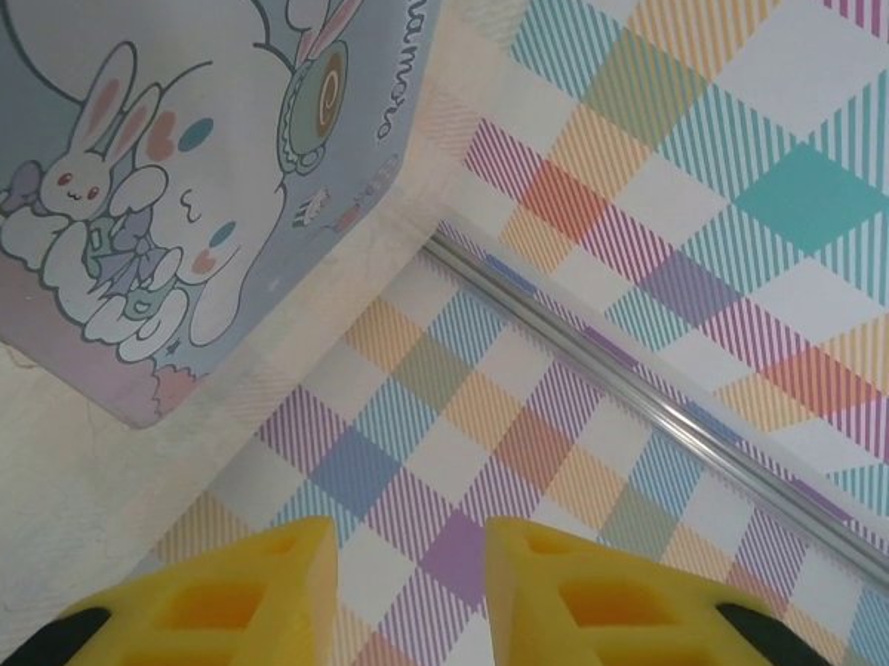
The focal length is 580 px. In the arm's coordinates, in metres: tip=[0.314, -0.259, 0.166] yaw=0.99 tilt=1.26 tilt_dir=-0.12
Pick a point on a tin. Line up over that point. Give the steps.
Tin: pixel (163, 162)
Spot straight below the gripper: (60, 284)
Gap right in the picture ≈ 0.027 m
Gap up in the picture ≈ 0.000 m
Picture right, in the arm's axes = (cos(yaw), sin(yaw)) = (cos(0.99), sin(0.99)) = (0.549, 0.836)
Picture up, in the arm's axes = (-sin(yaw), cos(yaw)) = (-0.836, 0.549)
Move = gap right × picture right + gap up × picture up = 0.027 × (0.549, 0.836) + 0.000 × (-0.836, 0.549) = (0.015, 0.023) m
Target = tip + move = (0.314, -0.259) + (0.015, 0.023) = (0.329, -0.236) m
Length of the move = √(0.015² + 0.023²) = 0.027 m
Already lined up (within 0.02 m)? 0.027 ≥ 0.02, so no
